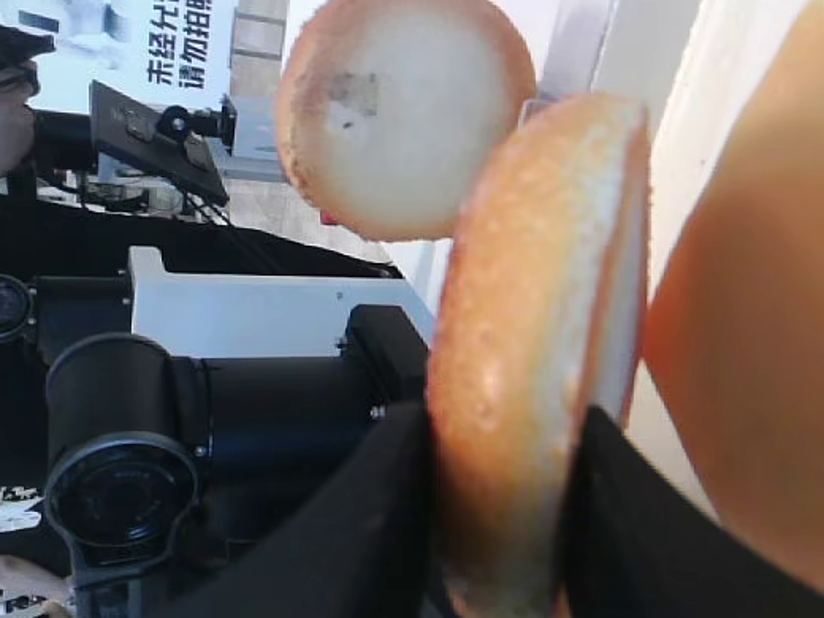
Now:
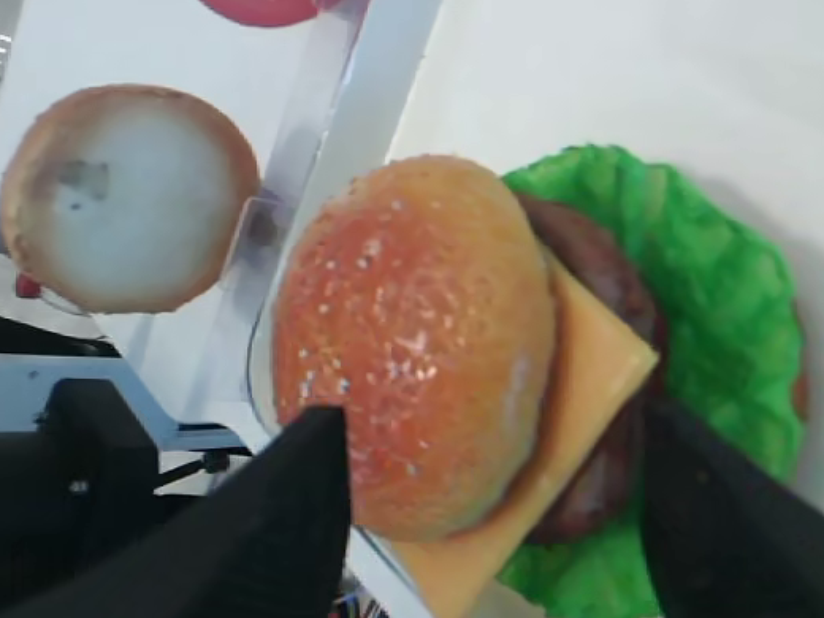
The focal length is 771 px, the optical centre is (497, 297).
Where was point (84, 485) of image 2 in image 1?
[382, 410]
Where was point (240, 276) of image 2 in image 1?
hidden
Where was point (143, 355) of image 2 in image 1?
[427, 283]
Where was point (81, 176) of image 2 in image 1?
[350, 91]
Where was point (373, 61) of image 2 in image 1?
out of view
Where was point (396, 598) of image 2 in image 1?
hidden
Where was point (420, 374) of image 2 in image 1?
moved
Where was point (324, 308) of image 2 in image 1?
moved
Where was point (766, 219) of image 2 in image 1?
out of view
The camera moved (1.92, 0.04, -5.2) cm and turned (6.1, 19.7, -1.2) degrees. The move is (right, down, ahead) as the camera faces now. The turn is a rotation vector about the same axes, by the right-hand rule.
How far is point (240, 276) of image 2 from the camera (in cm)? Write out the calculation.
Same point in image 1: hidden, so can't triangulate
Depth ≈ 32.0 cm
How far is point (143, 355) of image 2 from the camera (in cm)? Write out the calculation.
Same point in image 1: (427, 283)
Lens distortion: small
With the camera's turn undone = (427, 283) rotated by (-6.1, -19.7, 1.2) degrees = (138, 364)
Shift in y = 364 − 355 = 9 px, too small to triangulate
Depth ≈ 41.1 cm
